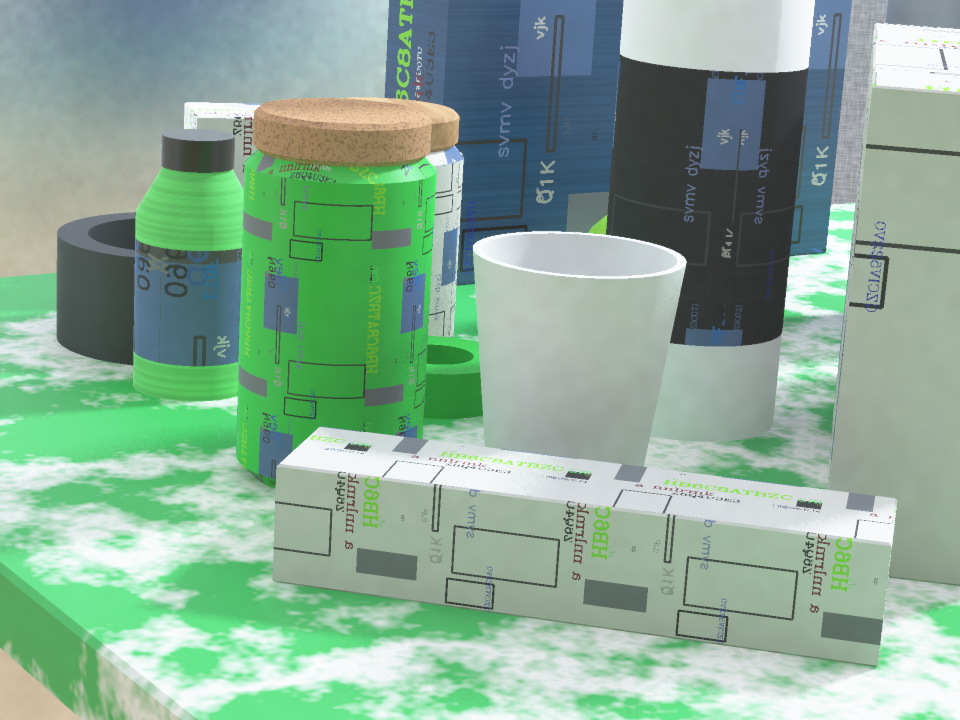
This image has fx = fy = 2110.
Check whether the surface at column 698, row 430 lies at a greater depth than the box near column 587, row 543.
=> yes
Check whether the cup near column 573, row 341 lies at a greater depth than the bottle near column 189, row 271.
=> no
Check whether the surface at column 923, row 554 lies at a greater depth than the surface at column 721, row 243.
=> no
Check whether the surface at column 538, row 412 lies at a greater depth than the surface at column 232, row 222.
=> no
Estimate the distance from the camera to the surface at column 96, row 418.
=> 83.7 centimeters
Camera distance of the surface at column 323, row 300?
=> 73.7 centimeters
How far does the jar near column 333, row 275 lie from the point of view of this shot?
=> 73.4 centimeters
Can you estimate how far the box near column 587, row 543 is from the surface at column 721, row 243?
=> 21.9 centimeters
